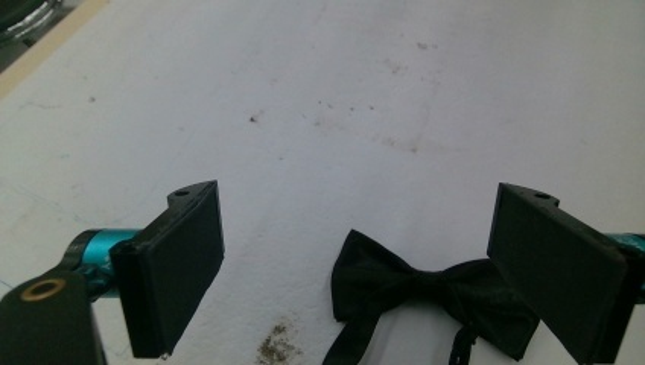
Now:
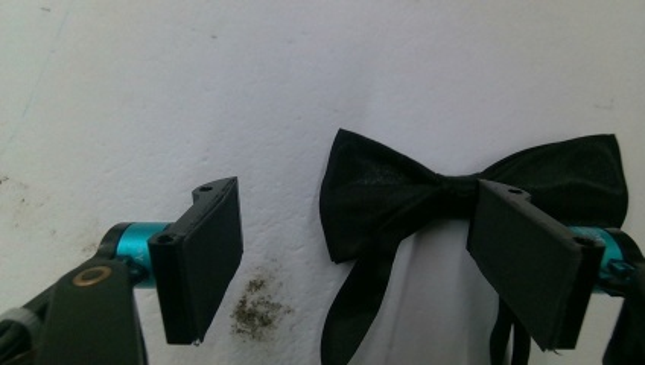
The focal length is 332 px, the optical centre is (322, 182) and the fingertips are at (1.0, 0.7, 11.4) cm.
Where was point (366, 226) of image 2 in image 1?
[362, 298]
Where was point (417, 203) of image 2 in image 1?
[395, 283]
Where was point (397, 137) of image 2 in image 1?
[390, 240]
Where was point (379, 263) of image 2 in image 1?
[365, 323]
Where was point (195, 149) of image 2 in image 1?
[255, 229]
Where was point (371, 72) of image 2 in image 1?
[379, 195]
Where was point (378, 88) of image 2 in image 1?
[382, 206]
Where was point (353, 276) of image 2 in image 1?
[345, 331]
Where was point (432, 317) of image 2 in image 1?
out of view
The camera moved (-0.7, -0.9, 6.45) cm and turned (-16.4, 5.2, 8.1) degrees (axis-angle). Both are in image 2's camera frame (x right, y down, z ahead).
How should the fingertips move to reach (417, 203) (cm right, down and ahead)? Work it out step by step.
Same point in image 1: (395, 283)
Lens distortion: small
Without the rotation = (395, 283) rotated by (16.4, -5.2, -8.1) degrees = (368, 176)
Shift in x = 368 - 417 = -49 px
Pixels from centre = 368 - 322 = 46 px
Depth = (focal length * move right - pixels from centre * move ahead) / shift = (332 * (-0.7) - 46 * 6.45) / (-49) = (-232.4 - 296.7) / (-49) = -529.1 / (-49) = 10.8 cm
Right of the camera = (x - centre x) * depth / focal length = (417 - 322) * 10.8 / 332 = 3.1 cm
Down from the camera = (y - centre y) * depth / focal length = (203 - 182) * 10.8 / 332 = 0.7 cm
From the fingertips = (right, down, depth) - fingertips = (3.1, 0.7, 10.8) - (1.0, 0.7, 11.4) = (2.1, 0.0, -0.6) cm
Would the fingertips close on that exact spot? maybe
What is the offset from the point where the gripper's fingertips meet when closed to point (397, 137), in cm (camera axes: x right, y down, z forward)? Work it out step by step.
Same point in image 1: (390, 240)
Lens distortion: small
Without the rotation = (390, 240) rotated by (16.4, -5.2, -8.1) degrees = (359, 136)
Shift in x = 359 - 397 = -38 px
Pixels from centre = 359 - 322 = 37 px
Depth = (focal length * move right - pixels from centre * move ahead) / shift = (332 * (-0.7) - 37 * 6.45) / (-38) = (-232.4 - 238.65) / (-38) = -471.05 / (-38) = 12.4 cm
Right of the camera = (x - centre x) * depth / focal length = (397 - 322) * 12.4 / 332 = 2.8 cm
Down from the camera = (y - centre y) * depth / focal length = (137 - 182) * 12.4 / 332 = -1.7 cm
From the fingertips = (right, down, depth) - fingertips = (2.8, -1.7, 12.4) - (1.0, 0.7, 11.4) = (1.8, -2.4, 1.0) cm
Would the fingertips close on that exact spot? no
